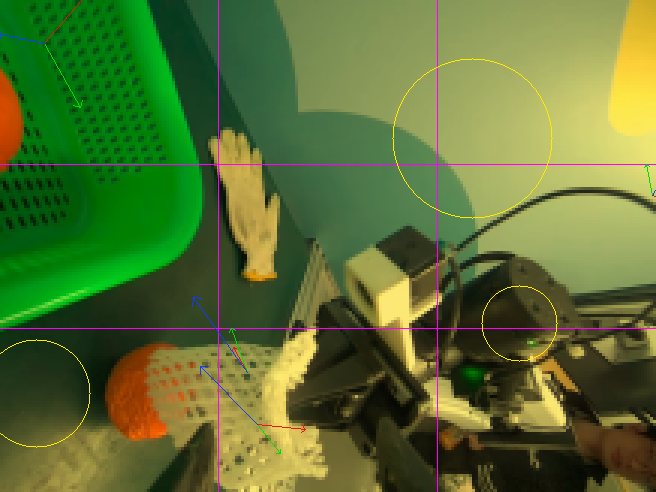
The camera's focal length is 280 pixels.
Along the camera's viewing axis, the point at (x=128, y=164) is 20 cm out.
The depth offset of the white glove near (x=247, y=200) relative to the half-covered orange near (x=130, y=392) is 22 cm.
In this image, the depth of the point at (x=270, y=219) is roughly 45 cm.
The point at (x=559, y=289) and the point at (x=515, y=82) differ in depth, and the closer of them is the point at (x=559, y=289).
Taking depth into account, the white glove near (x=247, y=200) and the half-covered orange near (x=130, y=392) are 27 cm apart.
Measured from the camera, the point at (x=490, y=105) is 45 cm away.
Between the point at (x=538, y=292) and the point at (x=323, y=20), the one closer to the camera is the point at (x=538, y=292).
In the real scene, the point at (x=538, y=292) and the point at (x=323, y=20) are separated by 41 cm, point to point.
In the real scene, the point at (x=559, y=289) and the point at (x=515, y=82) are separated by 32 cm, point to point.
